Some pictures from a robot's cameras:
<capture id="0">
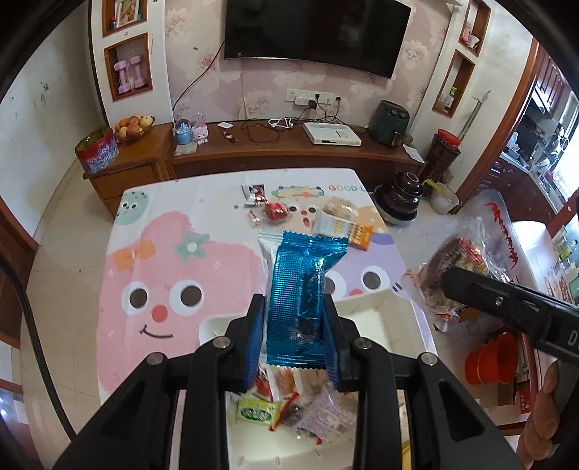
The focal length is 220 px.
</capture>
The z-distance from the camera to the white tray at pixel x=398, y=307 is 329 millimeters.
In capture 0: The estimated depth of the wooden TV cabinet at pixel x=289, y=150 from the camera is 1149 millimeters.
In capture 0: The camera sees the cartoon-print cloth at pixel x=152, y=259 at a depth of 388 millimeters.
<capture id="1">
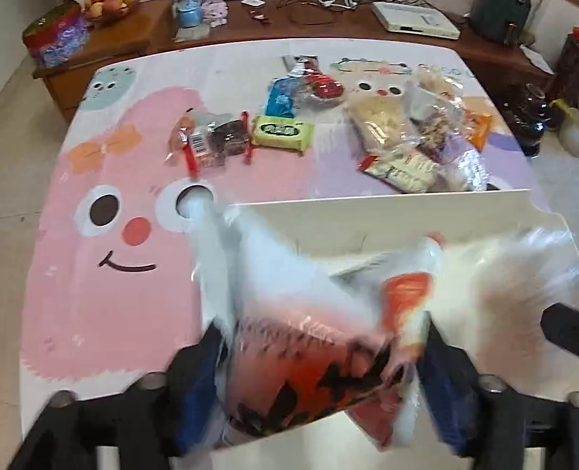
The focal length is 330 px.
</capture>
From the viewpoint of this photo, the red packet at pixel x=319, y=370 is 91 millimeters away.
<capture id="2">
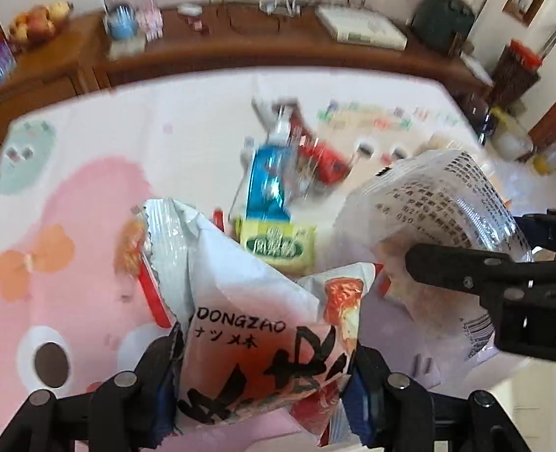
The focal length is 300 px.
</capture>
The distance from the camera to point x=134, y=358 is 203 millimeters.
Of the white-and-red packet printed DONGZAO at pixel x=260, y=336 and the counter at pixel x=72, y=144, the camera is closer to the white-and-red packet printed DONGZAO.
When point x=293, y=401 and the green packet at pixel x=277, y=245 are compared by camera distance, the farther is the green packet at pixel x=277, y=245.
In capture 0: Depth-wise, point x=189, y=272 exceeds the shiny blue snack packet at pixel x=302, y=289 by 282 millimeters.
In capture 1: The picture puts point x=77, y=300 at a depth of 289 millimeters.
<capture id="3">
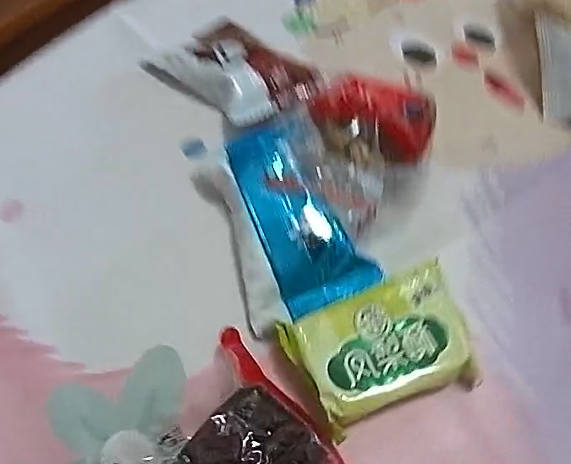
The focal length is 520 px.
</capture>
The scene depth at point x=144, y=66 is 257 millimeters.
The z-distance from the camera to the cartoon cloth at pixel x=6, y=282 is 203 millimeters.
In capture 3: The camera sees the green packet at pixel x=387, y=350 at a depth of 170 millimeters.
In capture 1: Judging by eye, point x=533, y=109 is 1013 millimeters from the camera.
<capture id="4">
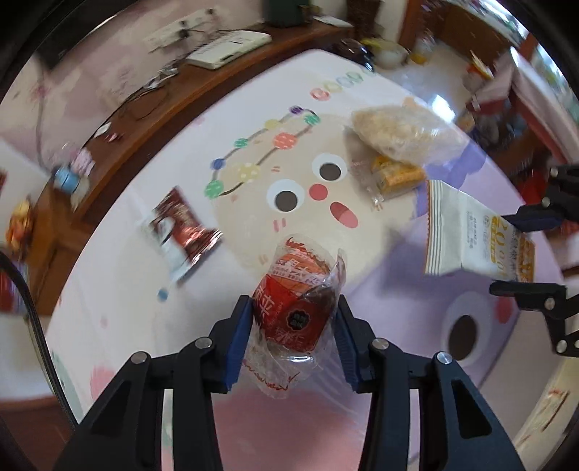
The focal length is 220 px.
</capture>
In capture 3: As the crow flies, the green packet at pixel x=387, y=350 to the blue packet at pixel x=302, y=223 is 53 millimeters.
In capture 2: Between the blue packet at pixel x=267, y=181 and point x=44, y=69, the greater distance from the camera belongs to point x=44, y=69.
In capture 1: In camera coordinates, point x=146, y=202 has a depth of 340 millimeters.
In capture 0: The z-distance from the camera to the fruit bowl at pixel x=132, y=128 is 846 millimeters.
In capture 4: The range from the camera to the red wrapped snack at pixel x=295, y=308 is 103 millimeters.
